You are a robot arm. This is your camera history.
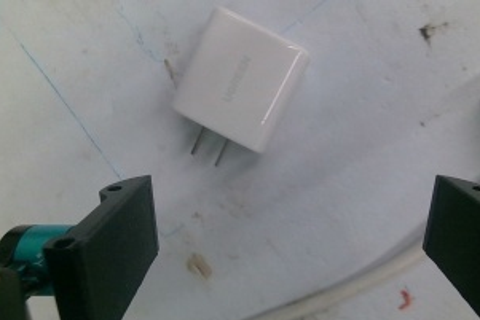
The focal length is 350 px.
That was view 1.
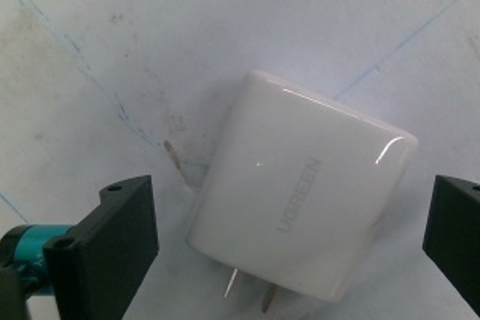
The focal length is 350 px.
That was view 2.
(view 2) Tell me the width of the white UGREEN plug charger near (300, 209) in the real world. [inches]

Maybe 1.7 inches.

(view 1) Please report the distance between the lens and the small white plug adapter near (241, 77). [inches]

The camera is 5.8 inches from the small white plug adapter near (241, 77).

